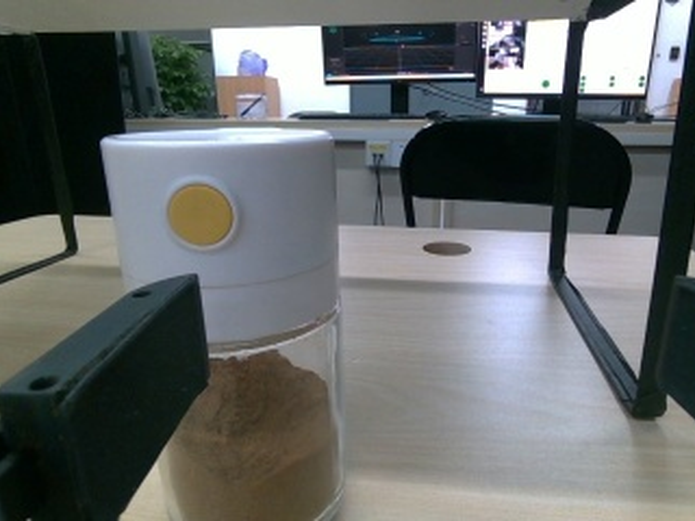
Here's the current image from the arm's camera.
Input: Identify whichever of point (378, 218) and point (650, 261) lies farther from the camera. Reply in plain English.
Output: Seen from the camera, of point (378, 218) and point (650, 261) the further one is point (378, 218).
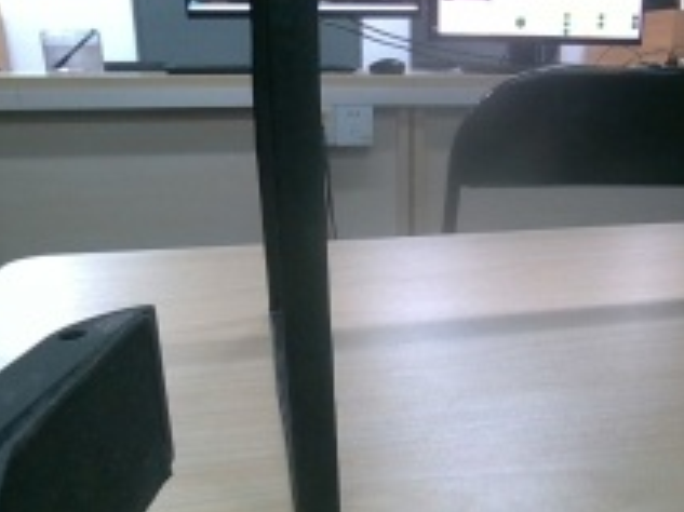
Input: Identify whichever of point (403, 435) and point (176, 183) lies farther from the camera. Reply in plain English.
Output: Seen from the camera, of point (403, 435) and point (176, 183) the further one is point (176, 183).
